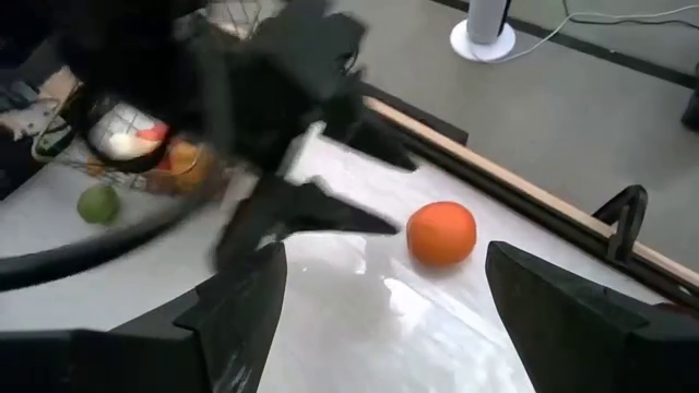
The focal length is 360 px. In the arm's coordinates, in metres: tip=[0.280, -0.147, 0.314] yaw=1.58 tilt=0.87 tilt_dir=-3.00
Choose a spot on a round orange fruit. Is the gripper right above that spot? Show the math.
Round orange fruit: at (441, 231)
Going straight down, the gripper lands at: (407, 355)
Offset right in the image: about 0.046 m
Offset up in the image: about 0.117 m
Image right, in the arm's axes = (cos(yaw), sin(yaw)) = (cos(1.58), sin(1.58)) = (-0.009, 1.000)
Image up, in the arm's axes = (-sin(yaw), cos(yaw)) = (-1.000, -0.009)
Move = offset right * image right + offset up * image up = 0.046 * (-0.009, 1.000) + 0.117 * (-1.000, -0.009) = (-0.117, 0.045) m
Goal = tip + move = (0.280, -0.147) + (-0.117, 0.045) = (0.163, -0.102) m
Distance to move = sqrt((-0.117)^2 + 0.045^2) = 0.125 m
Lined up (within 0.02 m)? 0.125 >= 0.02, so no
